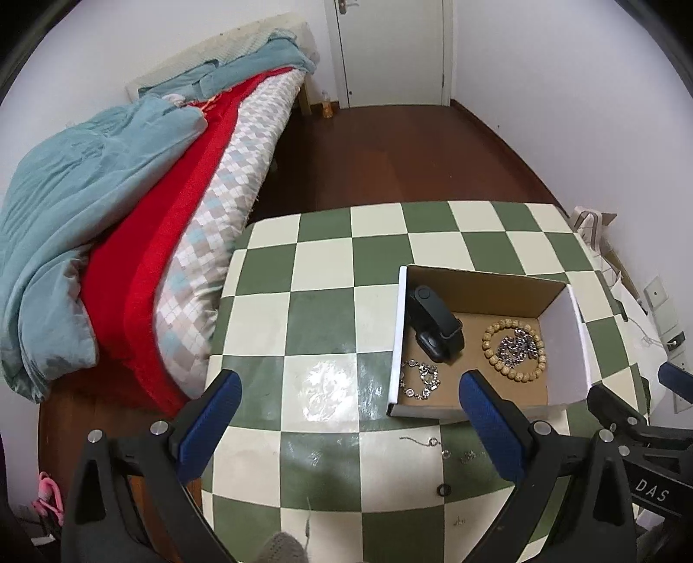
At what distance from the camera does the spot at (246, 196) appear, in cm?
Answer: I'd say 47.1 centimeters.
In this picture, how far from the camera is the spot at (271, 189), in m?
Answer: I'd estimate 1.163 meters.
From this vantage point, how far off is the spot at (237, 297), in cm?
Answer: It's 30.8 centimeters away.
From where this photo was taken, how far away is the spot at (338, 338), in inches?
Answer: 10.6 inches, roughly.
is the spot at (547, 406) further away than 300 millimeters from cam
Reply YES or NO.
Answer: NO
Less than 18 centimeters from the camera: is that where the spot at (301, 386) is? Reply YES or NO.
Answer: NO
